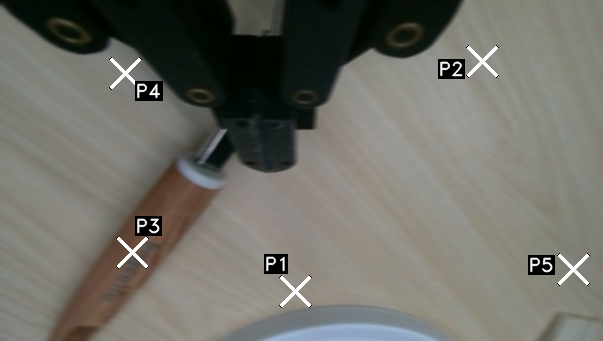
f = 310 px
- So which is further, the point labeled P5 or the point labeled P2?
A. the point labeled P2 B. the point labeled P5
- B
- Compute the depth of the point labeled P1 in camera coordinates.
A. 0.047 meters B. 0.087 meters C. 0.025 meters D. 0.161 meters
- D
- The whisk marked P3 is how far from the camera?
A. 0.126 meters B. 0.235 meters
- A
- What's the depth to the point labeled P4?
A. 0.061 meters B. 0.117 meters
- B
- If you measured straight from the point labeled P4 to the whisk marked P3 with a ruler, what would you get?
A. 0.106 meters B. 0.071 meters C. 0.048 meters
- B
